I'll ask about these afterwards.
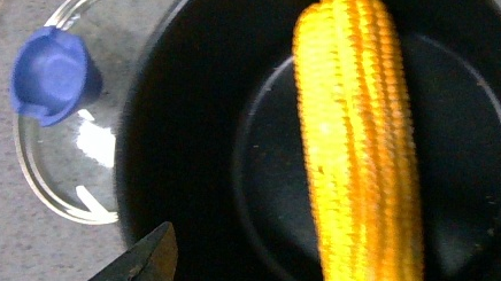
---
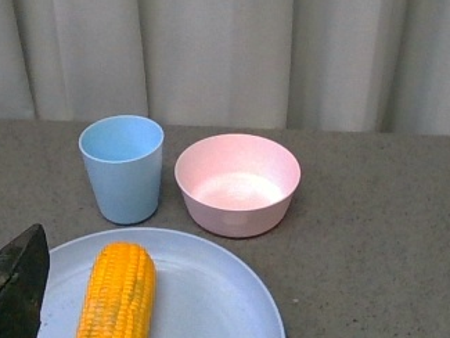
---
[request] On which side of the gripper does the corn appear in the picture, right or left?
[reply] Left
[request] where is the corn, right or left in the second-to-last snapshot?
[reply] Right
